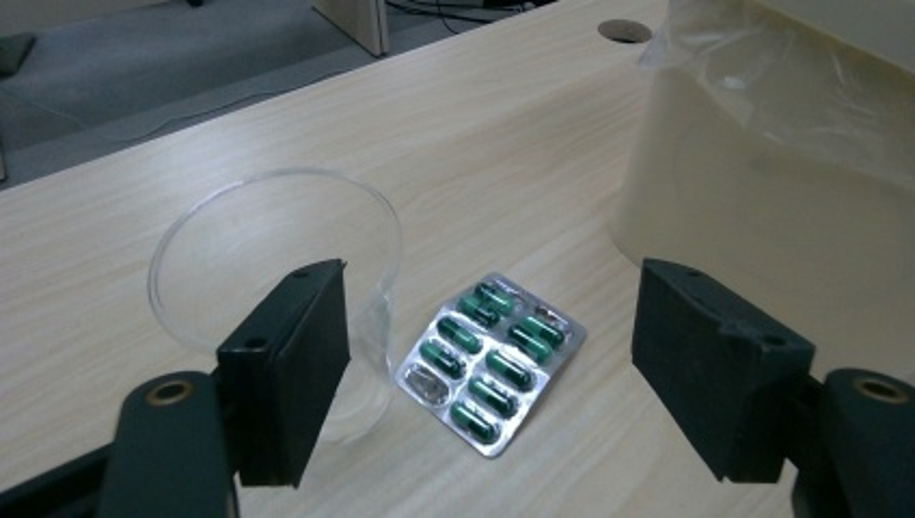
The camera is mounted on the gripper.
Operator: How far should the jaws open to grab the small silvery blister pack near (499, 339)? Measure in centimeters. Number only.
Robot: 5.9
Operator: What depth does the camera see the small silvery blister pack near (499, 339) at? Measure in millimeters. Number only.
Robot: 217
